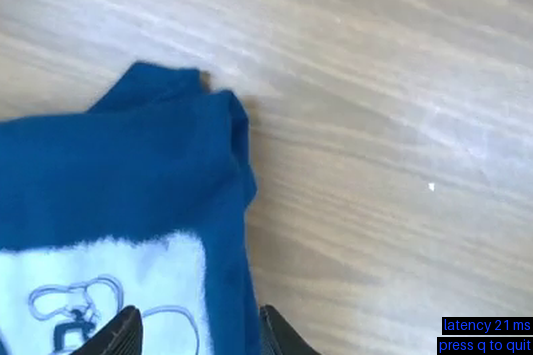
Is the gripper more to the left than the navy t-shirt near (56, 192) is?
No

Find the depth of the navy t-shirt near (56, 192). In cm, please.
25.2 cm

